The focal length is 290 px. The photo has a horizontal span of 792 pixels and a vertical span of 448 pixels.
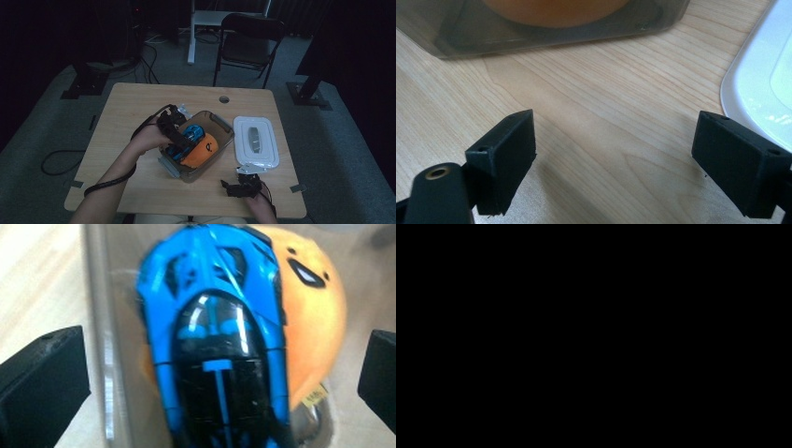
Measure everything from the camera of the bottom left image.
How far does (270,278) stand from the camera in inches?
5.15

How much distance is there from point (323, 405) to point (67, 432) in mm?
216

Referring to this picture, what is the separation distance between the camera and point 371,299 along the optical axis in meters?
0.261

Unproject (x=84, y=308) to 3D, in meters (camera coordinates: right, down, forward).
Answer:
(-0.105, -0.026, 0.263)

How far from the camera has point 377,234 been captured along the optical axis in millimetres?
276

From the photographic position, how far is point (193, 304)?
0.130 meters

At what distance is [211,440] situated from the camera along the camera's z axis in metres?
0.124

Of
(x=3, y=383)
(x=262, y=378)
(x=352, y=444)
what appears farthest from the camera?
(x=352, y=444)

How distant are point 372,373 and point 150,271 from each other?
10.0 cm

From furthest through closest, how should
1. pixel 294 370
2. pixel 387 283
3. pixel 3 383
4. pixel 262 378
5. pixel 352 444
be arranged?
pixel 387 283, pixel 352 444, pixel 294 370, pixel 262 378, pixel 3 383

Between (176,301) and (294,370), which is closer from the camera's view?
(176,301)

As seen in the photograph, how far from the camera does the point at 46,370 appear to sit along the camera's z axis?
0.071 m

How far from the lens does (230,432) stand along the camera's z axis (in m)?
0.123

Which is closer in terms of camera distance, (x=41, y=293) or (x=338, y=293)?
(x=338, y=293)

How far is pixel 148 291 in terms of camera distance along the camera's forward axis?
0.135m

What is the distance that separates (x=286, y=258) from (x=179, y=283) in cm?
7.8

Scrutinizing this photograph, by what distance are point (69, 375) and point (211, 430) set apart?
6.8cm

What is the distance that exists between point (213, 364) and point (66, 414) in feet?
0.207

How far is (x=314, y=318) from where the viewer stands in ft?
0.551

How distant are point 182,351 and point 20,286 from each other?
0.730 feet

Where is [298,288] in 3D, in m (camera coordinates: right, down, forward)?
(0.060, -0.028, 0.169)

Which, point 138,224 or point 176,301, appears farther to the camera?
point 138,224

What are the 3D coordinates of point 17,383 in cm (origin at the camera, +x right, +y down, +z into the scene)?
(-3.9, 1.0, 6.2)
